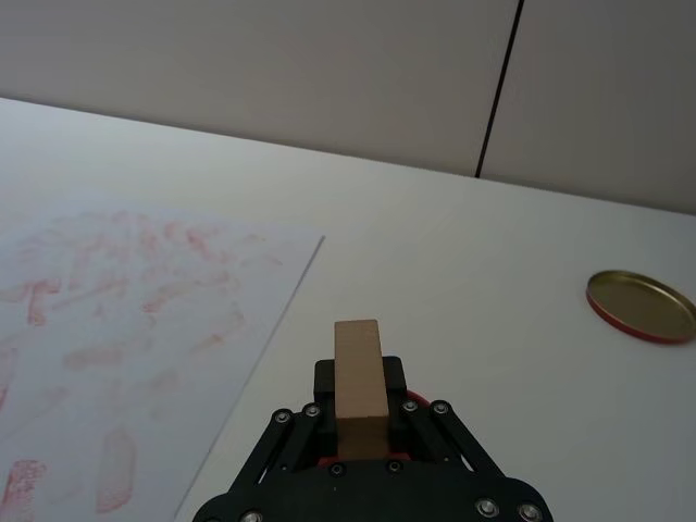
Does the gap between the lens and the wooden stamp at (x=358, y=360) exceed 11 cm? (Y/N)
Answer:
Y
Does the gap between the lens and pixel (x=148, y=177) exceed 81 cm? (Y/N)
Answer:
N
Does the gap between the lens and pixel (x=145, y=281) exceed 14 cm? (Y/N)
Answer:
Y
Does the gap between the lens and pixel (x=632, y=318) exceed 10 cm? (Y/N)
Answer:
Y
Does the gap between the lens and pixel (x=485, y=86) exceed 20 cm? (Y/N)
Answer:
Y
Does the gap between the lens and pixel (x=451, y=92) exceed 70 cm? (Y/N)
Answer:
N
